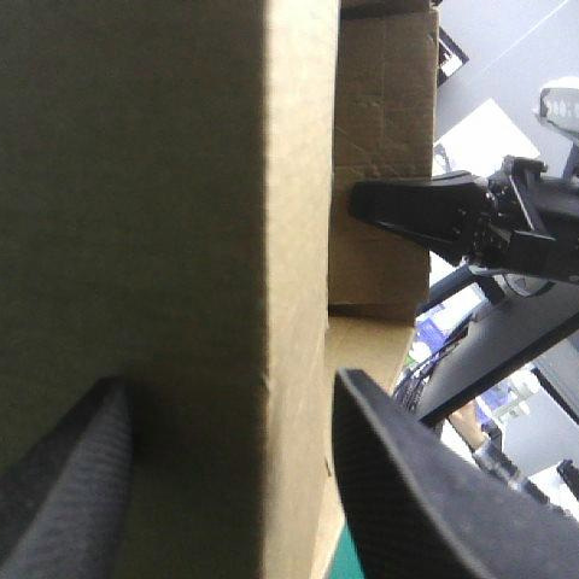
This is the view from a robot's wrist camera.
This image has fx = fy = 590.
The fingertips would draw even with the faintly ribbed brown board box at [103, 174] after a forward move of 0.6 cm.
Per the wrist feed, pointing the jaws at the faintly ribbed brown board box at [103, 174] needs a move up.
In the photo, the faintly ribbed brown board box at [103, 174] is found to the left of the gripper.
